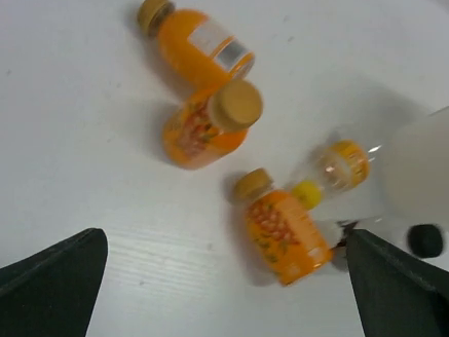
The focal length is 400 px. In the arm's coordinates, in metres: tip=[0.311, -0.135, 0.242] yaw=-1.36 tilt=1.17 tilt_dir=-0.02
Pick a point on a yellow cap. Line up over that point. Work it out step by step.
Yellow cap: at (307, 193)
Spot straight below the gripper: (106, 266)
Gap right in the image ≈ 0.205 m
Gap up in the image ≈ 0.082 m
Image right, in the arm's axes = (cos(yaw), sin(yaw)) = (cos(-1.36), sin(-1.36)) = (0.209, -0.978)
Image up, in the arm's axes = (-sin(yaw), cos(yaw)) = (0.978, 0.209)
Move = gap right * image right + gap up * image up = 0.205 * (0.209, -0.978) + 0.082 * (0.978, 0.209) = (0.123, -0.183) m
Target = tip + move = (0.311, -0.135) + (0.123, -0.183) = (0.434, -0.318) m
Length of the move = sqrt(0.123^2 + (-0.183)^2) = 0.220 m
Lined up to begin with (within 0.02 m)? 0.220 >= 0.02, so no
